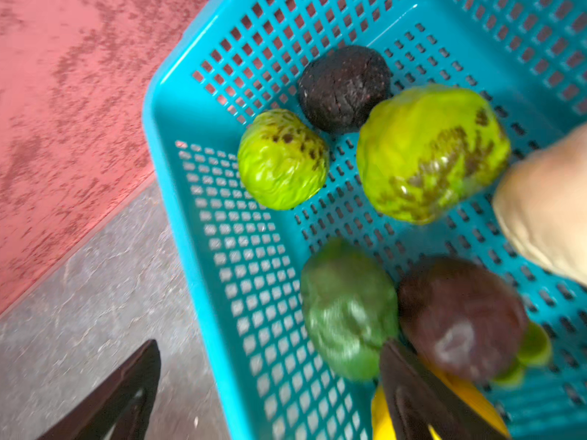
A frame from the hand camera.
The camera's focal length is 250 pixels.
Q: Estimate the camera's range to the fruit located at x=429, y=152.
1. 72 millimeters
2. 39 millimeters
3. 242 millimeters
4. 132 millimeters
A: 4
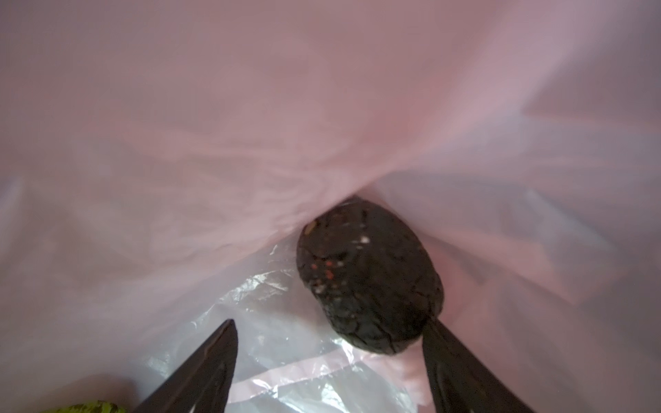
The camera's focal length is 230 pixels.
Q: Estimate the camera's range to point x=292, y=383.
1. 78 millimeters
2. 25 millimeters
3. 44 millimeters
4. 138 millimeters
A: 4
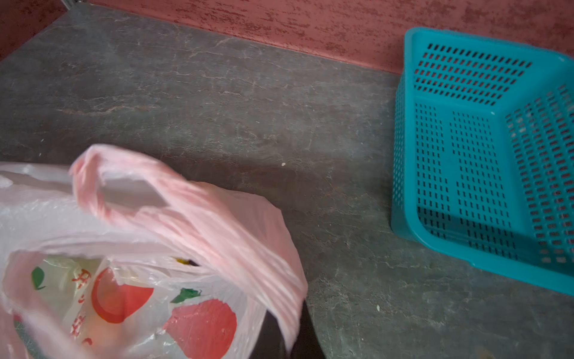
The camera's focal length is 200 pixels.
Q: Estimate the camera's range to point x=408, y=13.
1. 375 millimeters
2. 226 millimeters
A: 1
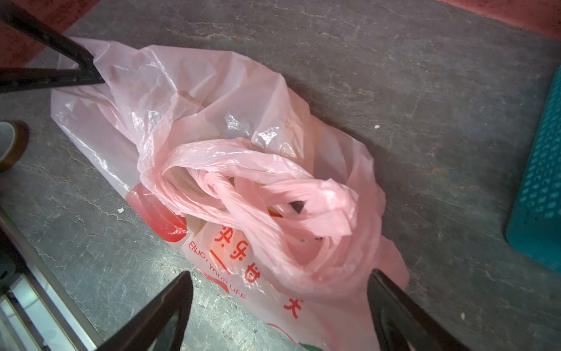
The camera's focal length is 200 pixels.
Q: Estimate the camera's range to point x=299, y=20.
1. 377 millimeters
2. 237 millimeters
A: 1
